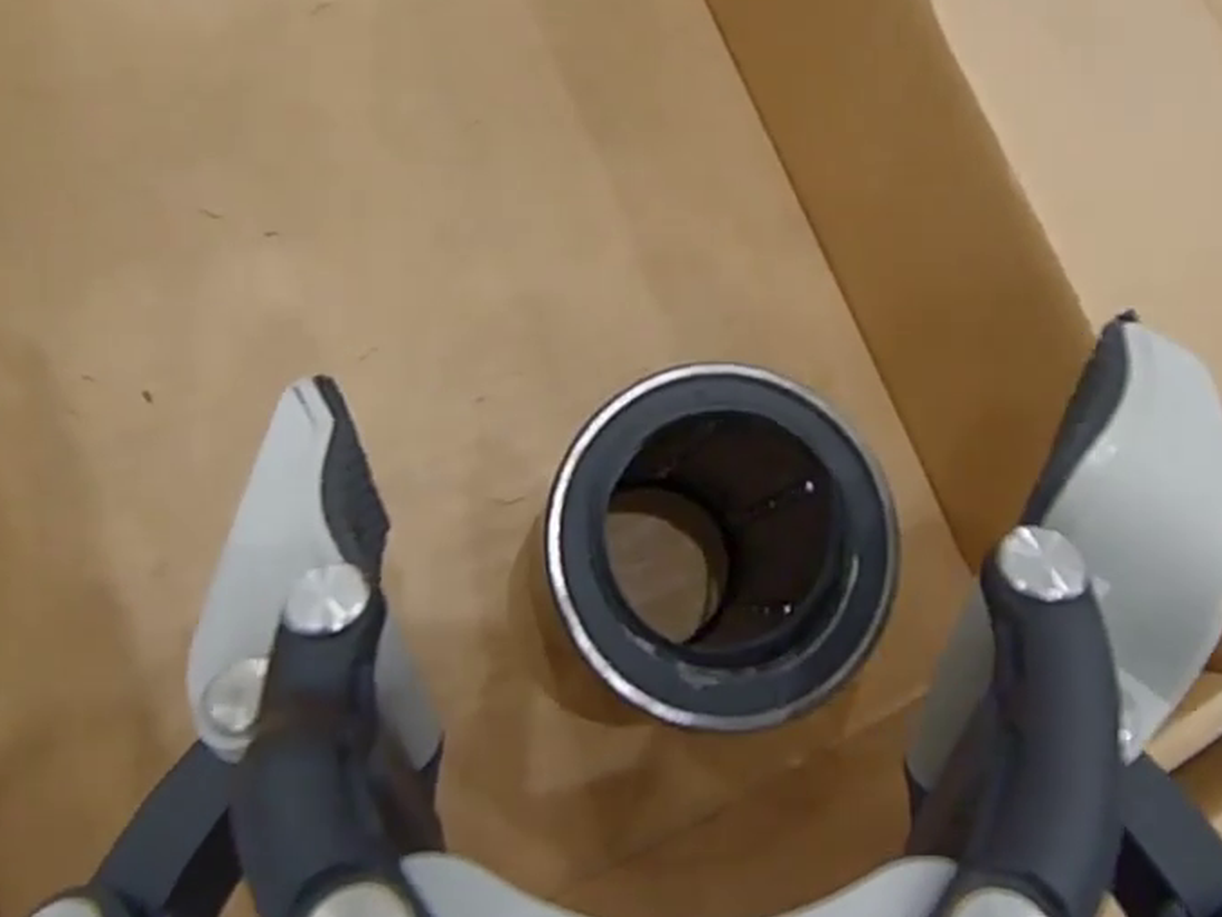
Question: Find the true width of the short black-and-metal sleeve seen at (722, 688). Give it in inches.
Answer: 2.0

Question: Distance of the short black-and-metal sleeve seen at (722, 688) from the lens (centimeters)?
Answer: 11.7

